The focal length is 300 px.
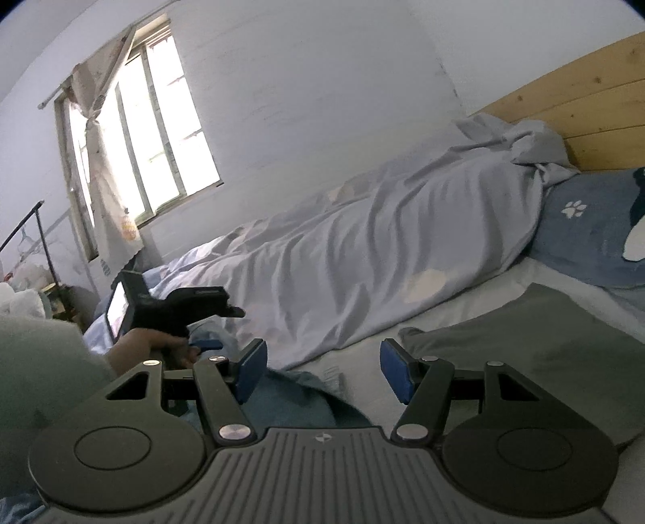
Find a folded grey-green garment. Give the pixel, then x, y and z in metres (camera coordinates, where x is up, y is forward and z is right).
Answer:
(536,343), at (-0.078, 0.262, 0.234)

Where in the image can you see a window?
(161, 133)

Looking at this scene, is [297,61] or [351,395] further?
[297,61]

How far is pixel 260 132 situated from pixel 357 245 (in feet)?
2.568

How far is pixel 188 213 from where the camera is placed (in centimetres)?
125.7

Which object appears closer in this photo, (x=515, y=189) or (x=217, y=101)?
(x=515, y=189)

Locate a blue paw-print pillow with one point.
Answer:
(593, 238)

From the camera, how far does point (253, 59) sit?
3.625 ft

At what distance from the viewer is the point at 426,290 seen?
56.0 cm

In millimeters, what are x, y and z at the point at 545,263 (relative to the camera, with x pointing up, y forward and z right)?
(18, 478, 443)

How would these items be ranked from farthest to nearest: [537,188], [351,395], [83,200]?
[83,200] → [537,188] → [351,395]

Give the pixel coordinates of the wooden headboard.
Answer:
(573,109)

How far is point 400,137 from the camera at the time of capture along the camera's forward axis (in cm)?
116.2

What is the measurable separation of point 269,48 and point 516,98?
1.058 meters

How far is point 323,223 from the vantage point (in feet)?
2.793

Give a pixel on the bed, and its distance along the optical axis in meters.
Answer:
[476,298], 0.492 meters

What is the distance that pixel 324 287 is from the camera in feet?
2.281

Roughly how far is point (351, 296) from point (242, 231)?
61.8 centimetres

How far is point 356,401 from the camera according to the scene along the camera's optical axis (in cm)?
36.2

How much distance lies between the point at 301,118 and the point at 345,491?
132.0 cm

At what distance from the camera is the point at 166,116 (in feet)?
4.182

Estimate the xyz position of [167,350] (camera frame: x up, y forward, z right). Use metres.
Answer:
(-0.087, 0.296, -0.172)
